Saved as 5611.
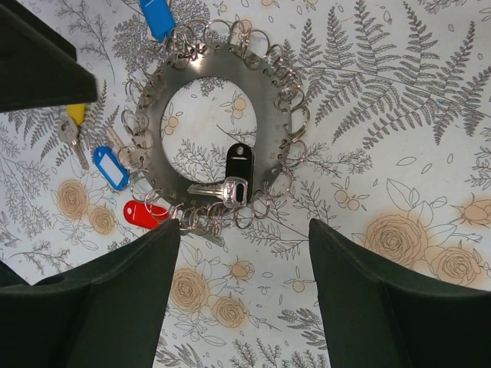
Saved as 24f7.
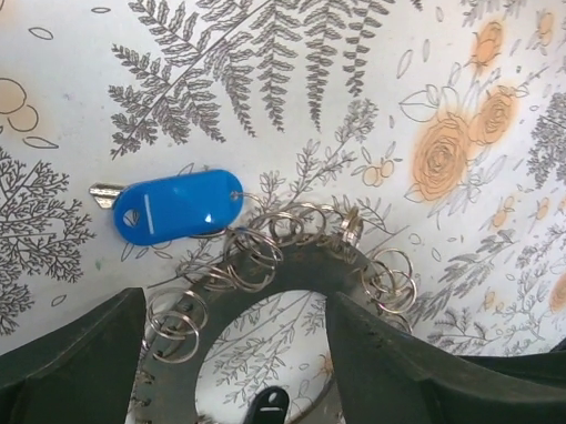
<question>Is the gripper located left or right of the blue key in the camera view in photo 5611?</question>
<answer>right</answer>
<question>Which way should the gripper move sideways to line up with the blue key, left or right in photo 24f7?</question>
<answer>left</answer>
